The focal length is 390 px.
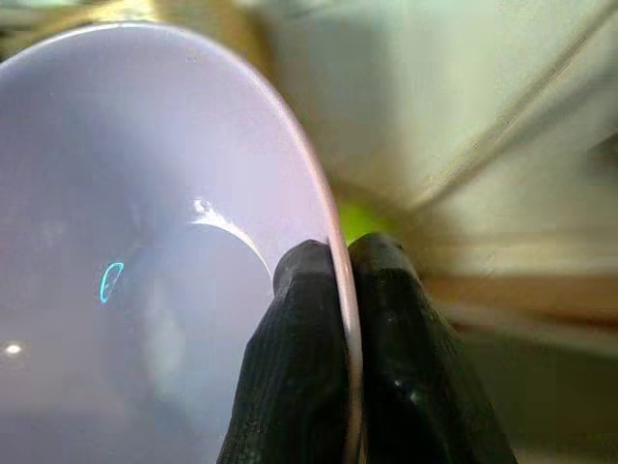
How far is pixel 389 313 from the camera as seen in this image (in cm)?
6.3

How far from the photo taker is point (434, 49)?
332 millimetres

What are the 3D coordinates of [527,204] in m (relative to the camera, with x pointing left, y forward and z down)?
(-0.200, 0.352, -0.022)

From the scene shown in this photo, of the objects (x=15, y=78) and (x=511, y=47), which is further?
(x=511, y=47)

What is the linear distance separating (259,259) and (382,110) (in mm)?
283

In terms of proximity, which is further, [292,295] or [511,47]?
[511,47]

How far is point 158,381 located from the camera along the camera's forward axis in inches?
5.13

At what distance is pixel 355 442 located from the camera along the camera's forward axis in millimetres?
63

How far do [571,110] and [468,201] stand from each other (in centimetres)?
10.8

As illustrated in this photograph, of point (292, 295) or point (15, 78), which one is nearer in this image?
point (292, 295)

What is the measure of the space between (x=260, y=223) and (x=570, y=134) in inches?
12.34

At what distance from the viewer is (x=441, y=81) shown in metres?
0.338

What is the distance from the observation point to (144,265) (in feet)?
0.467

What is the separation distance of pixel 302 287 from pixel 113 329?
4.01 inches

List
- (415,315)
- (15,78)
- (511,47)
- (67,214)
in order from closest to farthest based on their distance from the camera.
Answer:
(415,315) → (15,78) → (67,214) → (511,47)

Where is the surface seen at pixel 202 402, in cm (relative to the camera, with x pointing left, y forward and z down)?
(3.4, 12.3, 5.5)

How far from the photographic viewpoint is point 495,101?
32.7 centimetres

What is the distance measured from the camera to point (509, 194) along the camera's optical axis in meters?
0.354

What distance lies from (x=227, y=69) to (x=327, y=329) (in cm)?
6.1

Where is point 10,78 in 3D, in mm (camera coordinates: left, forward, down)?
(85, 111, -43)

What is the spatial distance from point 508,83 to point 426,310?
32.1 centimetres

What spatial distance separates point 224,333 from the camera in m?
0.125

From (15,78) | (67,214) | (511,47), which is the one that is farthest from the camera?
(511,47)
